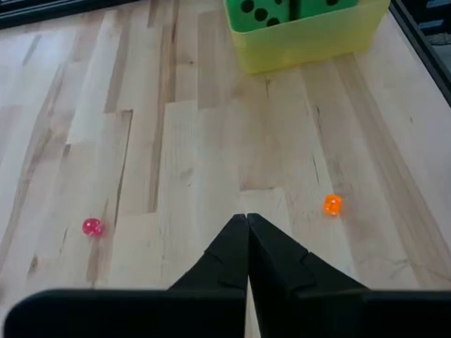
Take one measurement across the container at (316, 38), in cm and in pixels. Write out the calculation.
Actual size ≈ 17.5 cm
Edge pixels: (232, 36), (372, 36)
Size in pixels = 372 − 232 = 140 px
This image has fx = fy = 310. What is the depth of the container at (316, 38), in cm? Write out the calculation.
Depth = focal length × actual size / size in pixels = 310 × 17.5 / 140 = 38.8 cm
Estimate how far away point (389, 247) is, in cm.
25.7
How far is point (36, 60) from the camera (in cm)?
50.9
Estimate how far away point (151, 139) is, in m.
0.369
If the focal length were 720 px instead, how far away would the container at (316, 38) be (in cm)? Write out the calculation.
Depth = focal length × actual size / size in pixels = 720 × 17.5 / 140 = 90.0 cm
